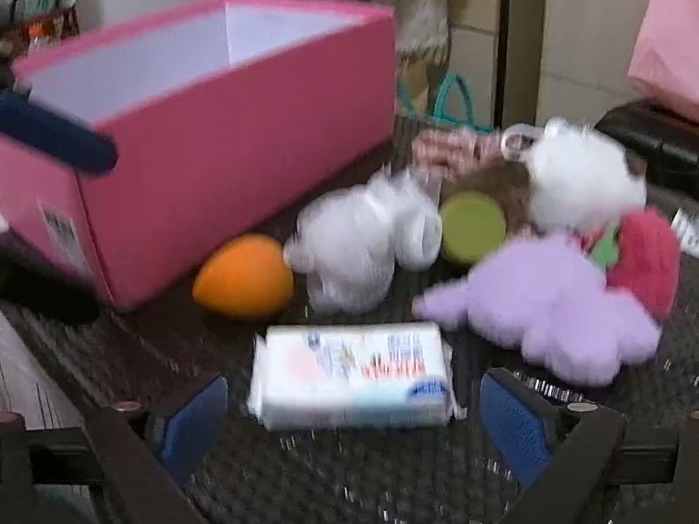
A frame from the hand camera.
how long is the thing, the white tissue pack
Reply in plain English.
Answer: I make the white tissue pack about 8.5 cm.
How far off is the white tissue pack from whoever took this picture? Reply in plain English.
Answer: Close to 23.2 cm.
